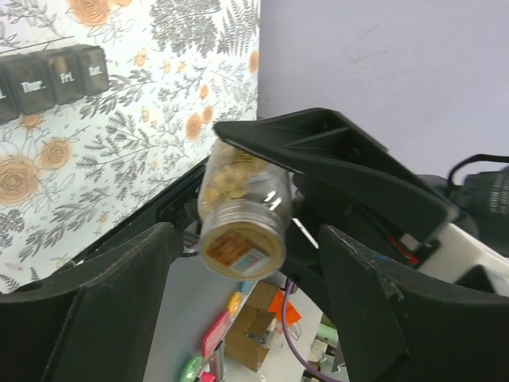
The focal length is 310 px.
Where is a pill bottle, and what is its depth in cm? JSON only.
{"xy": [244, 202], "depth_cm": 14.2}
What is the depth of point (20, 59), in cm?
21.8
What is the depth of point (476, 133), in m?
0.55
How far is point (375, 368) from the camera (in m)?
0.09
